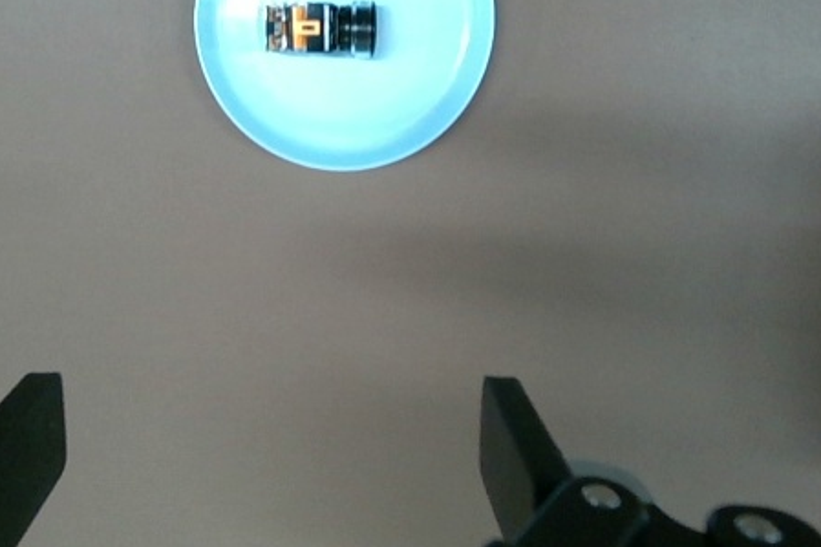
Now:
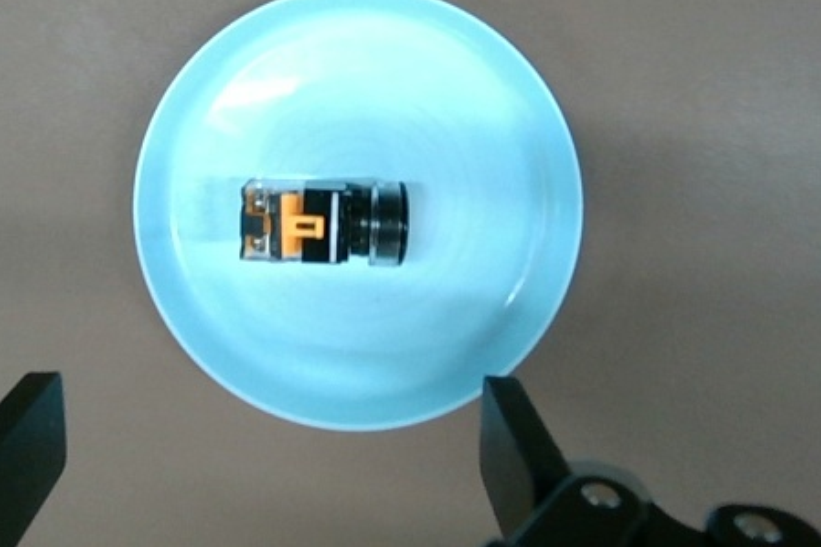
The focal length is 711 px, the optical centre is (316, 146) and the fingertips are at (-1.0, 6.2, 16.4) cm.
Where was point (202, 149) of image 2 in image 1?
out of view
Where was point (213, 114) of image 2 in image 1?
out of view
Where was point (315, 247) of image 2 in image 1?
[314, 41]
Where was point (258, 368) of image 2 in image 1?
[279, 129]
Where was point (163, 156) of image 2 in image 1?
out of view
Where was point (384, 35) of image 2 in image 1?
out of view
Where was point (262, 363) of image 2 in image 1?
[282, 126]
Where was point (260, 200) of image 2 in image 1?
[278, 12]
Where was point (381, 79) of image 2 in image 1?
out of view
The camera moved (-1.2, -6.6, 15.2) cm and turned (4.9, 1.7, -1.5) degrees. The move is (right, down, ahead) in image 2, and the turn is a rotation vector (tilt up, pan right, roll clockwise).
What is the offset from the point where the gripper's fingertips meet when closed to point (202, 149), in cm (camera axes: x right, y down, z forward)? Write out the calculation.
Match in image 1: out of view, so can't triangulate
Depth ≈ 30.5 cm
Right of the camera = (x - centre x) × depth / focal length = (202 - 316) × 30.5 / 711 = -4.9 cm
Down from the camera = (y - centre y) × depth / focal length = (149 - 146) × 30.5 / 711 = 0.1 cm
From the fingertips = (right, down, depth) - fingertips = (-4.9, 0.1, 30.5) - (-1.0, 6.2, 16.4) = (-3.9, -6.1, 14.1) cm
Between the fingers? no
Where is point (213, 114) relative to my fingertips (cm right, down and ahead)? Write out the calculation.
Match in image 1: out of view, so can't triangulate
Depth ≈ 30.3 cm
Right of the camera = (x - centre x) × depth / focal length = (213 - 316) × 30.3 / 711 = -4.4 cm
Down from the camera = (y - centre y) × depth / focal length = (114 - 146) × 30.3 / 711 = -1.4 cm
From the fingertips = (right, down, depth) - fingertips = (-4.4, -1.4, 30.3) - (-1.0, 6.2, 16.4) = (-3.4, -7.6, 13.9) cm
Between the fingers? no
